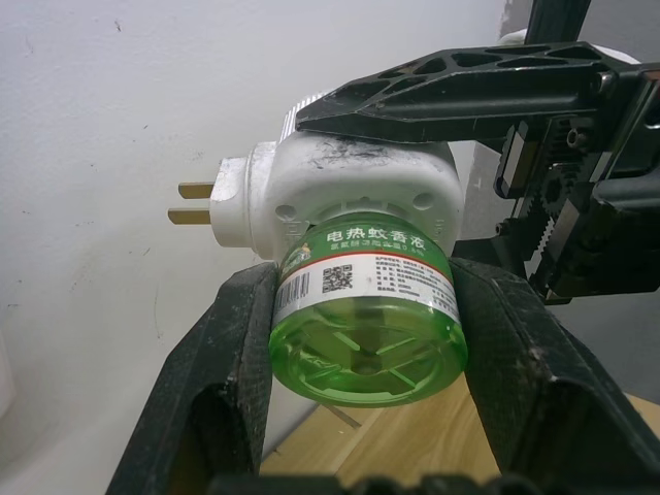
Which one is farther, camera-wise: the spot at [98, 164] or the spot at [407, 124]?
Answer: That would be the spot at [98, 164].
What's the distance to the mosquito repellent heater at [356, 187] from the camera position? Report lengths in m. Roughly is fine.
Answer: Around 0.09 metres.
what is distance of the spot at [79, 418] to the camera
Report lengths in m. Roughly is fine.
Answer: It's roughly 0.25 metres from the lens.
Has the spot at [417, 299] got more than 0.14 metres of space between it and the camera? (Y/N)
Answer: N
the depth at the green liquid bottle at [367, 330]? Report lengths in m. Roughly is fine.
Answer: The camera is 0.07 metres from the green liquid bottle at [367, 330].
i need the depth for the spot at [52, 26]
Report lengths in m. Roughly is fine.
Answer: Roughly 0.19 metres.
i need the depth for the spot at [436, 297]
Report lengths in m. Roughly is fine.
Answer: 0.08 metres from the camera.
